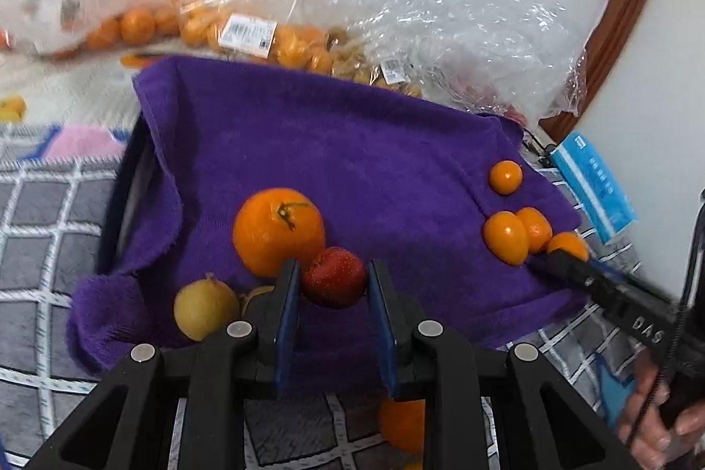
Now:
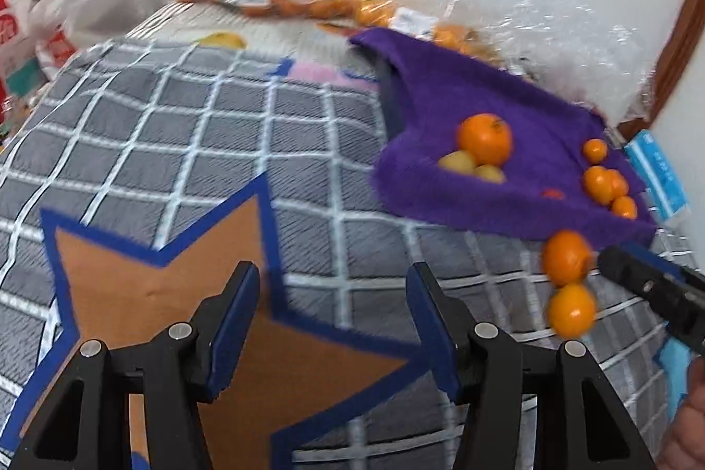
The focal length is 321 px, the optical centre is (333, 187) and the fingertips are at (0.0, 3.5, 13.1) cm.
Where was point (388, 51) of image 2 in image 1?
[150, 95]
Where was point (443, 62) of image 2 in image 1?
[267, 90]
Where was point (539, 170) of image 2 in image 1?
[412, 235]
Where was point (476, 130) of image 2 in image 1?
[254, 225]
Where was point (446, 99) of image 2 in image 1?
[266, 146]
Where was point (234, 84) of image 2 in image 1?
out of view
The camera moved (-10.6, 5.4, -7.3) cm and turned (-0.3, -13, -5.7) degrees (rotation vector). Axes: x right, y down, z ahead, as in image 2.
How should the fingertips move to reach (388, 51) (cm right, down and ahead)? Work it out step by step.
Same point in image 1: (150, 95)
Lens distortion: too large to triangulate
Depth: about 24.7 cm
Right of the camera: about 4.6 cm
Down from the camera: about -11.3 cm
From the fingertips = (right, down, depth) - fingertips = (4.6, -11.3, 24.7) - (0.0, 3.5, 13.1) = (4.6, -14.8, 11.6) cm
Between the fingers? no
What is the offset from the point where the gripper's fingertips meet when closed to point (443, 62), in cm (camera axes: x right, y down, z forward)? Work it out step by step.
Same point in image 1: (267, 90)
Lens distortion: too large to triangulate
Depth: about 30.5 cm
Right of the camera: about 11.6 cm
Down from the camera: about -13.1 cm
From the fingertips = (right, down, depth) - fingertips = (11.6, -13.1, 30.5) - (0.0, 3.5, 13.1) = (11.6, -16.6, 17.4) cm
Between the fingers? no
